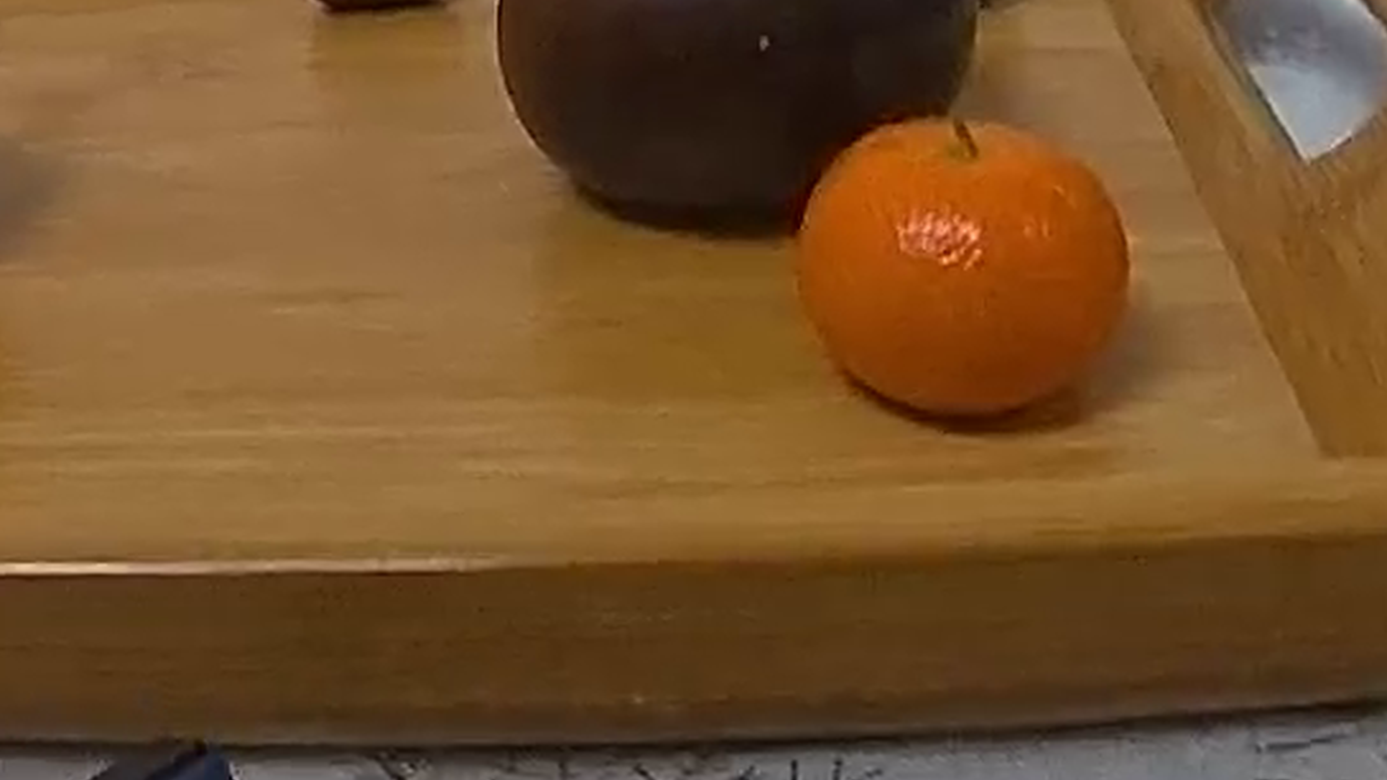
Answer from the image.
To grasp the small mandarin @ (954,261), the gripper must open about 38 millimeters.
Between the small mandarin @ (954,261) and the dark purple fruit @ (712,19), the lens is nearest to the small mandarin.
The real-world distance between the dark purple fruit @ (712,19) and the bamboo tray @ (258,398) is approximately 75 millimeters.
